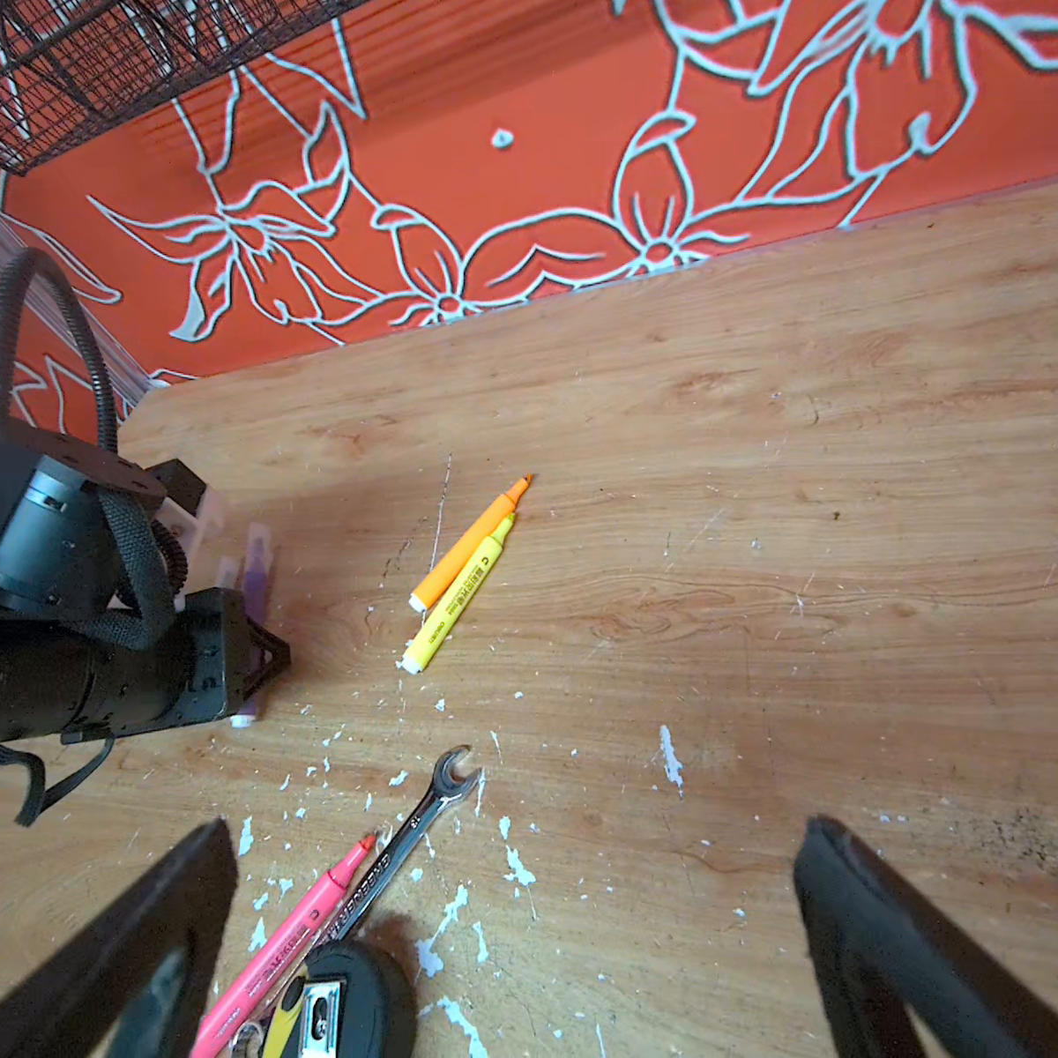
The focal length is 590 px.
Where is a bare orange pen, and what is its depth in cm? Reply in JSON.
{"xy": [433, 585], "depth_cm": 40.5}
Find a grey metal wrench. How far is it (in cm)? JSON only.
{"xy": [450, 787], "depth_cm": 32.4}
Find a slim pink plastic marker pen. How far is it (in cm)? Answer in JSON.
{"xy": [292, 938], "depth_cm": 29.9}
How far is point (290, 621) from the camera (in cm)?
45.1
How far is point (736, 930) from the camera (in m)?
0.24
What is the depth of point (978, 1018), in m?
0.06
